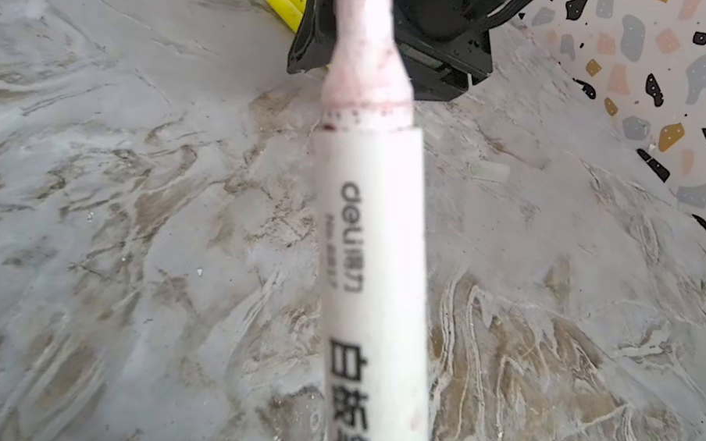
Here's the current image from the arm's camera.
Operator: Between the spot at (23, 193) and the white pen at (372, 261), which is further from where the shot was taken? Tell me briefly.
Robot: The spot at (23, 193), I'd say.
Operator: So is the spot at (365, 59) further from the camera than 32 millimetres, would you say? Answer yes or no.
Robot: yes
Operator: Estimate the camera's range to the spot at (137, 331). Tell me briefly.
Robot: Depth: 253 millimetres.
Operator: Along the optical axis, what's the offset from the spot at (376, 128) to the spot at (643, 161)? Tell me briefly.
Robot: Something like 582 millimetres.
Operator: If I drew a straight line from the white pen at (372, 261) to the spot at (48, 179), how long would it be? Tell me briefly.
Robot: Close to 265 millimetres.
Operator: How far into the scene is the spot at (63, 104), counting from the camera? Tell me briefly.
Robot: It's 308 millimetres away.
